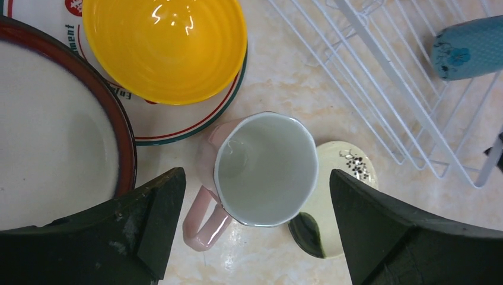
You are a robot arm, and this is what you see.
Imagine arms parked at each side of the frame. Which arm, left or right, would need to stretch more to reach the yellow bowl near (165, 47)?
right
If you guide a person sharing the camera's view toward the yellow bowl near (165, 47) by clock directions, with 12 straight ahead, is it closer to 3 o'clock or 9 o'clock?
9 o'clock
